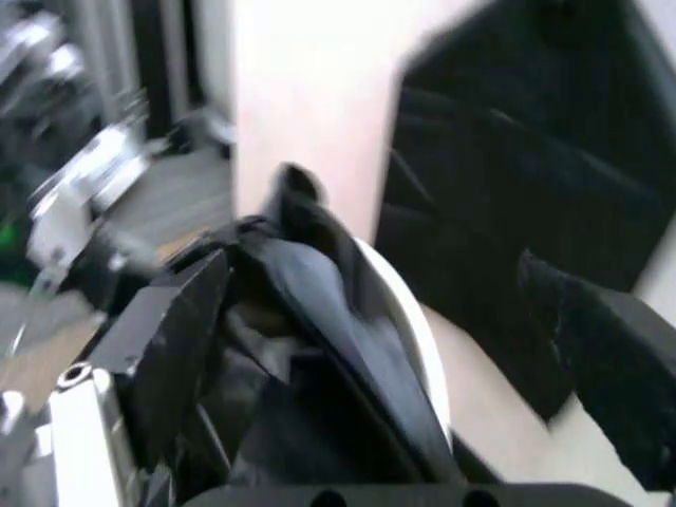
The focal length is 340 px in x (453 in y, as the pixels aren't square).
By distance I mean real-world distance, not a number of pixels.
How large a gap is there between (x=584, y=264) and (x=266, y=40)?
0.60 m

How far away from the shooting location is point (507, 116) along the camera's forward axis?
369 millimetres

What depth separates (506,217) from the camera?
1.307 ft

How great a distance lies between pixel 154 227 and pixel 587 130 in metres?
0.94

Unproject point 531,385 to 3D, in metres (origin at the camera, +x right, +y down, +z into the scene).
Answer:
(0.247, 0.119, 0.422)

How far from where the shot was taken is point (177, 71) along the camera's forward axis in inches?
43.11

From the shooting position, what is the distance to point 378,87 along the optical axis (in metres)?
0.52

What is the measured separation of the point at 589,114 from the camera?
0.32m

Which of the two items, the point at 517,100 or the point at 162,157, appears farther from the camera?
the point at 162,157

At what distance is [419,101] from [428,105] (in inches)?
0.43

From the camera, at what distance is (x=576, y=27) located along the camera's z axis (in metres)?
0.31

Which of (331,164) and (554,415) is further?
(331,164)

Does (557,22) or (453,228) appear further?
(453,228)

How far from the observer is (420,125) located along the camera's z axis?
0.43 meters

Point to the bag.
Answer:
(317, 285)

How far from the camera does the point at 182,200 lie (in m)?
1.03

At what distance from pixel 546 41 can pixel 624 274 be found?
0.19m

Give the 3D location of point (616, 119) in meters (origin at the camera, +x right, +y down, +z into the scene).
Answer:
(0.260, -0.094, 0.309)
